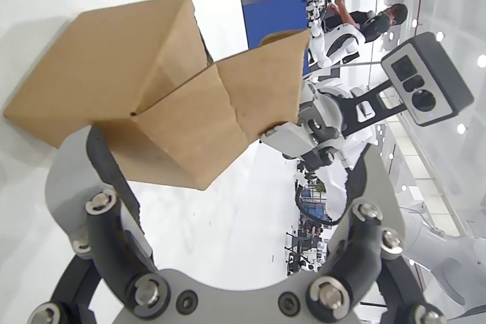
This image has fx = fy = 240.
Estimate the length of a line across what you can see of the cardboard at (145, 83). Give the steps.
Actual size ~ 14.6 cm
Edge pixels: (44, 54), (279, 123)
Apparent size = sqrt((279 - 44)**2 + (123 - 54)**2) = 245 px
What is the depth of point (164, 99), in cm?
10.7
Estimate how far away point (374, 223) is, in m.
0.078
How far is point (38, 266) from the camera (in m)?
0.129
